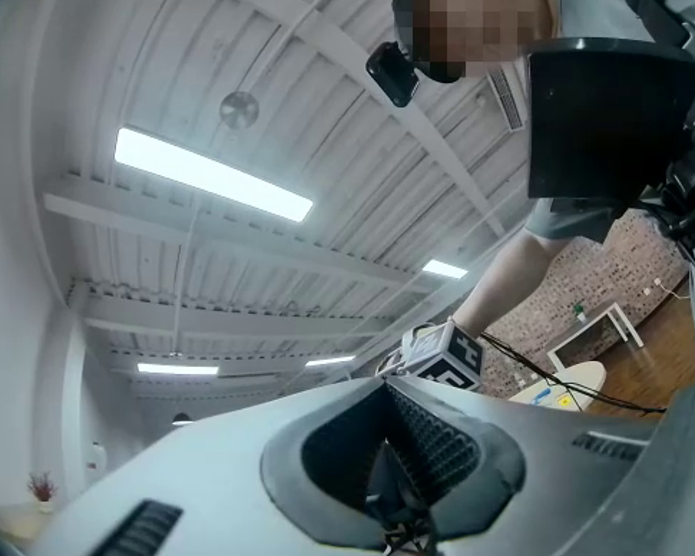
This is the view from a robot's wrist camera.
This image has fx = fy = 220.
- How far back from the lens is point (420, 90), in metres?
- 1.299 metres.
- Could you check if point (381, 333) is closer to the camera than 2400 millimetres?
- No.
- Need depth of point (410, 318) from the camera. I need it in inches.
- 168.9 inches.
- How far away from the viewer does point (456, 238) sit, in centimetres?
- 315.7 centimetres.
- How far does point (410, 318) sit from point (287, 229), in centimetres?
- 316.2 centimetres.
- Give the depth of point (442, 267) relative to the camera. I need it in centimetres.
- 251.3 centimetres.
